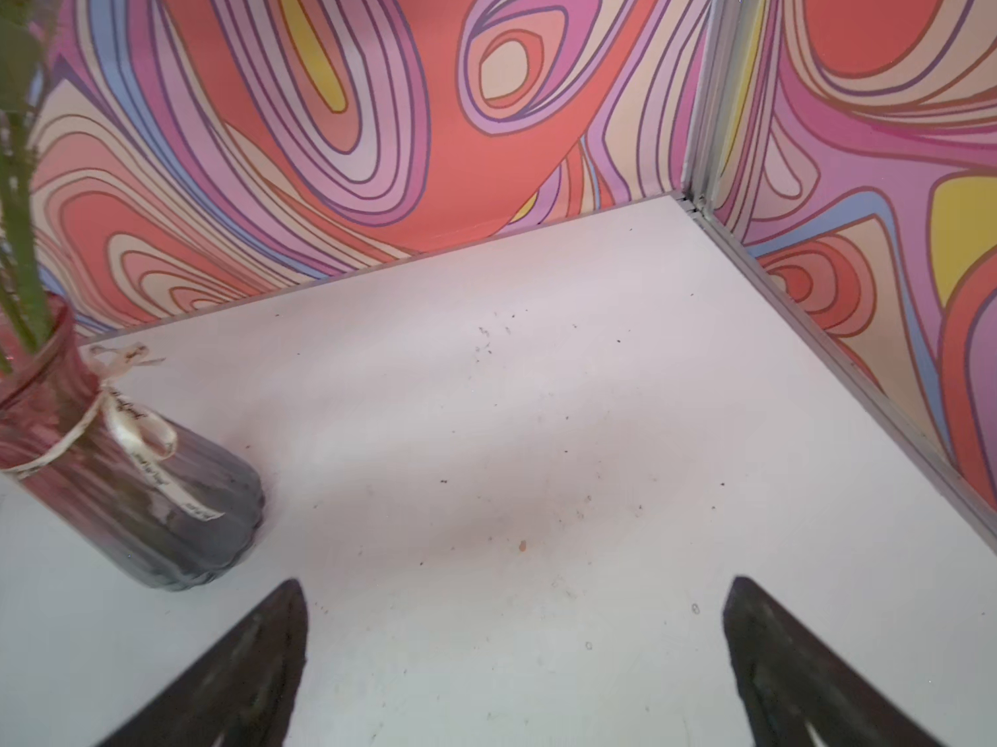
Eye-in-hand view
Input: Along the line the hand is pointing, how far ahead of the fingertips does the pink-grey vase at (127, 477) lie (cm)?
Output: Roughly 15.4 centimetres ahead of the tips.
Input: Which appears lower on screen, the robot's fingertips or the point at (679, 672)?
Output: The point at (679, 672) is lower in the frame.
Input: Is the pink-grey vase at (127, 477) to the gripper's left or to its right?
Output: Confirmed: left.
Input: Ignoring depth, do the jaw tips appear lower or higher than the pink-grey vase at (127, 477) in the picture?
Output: The jaw tips are lower in the picture.
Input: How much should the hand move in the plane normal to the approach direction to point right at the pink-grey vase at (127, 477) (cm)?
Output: The gripper should go 23.5 centimetres to the left and 10.3 centimetres down.
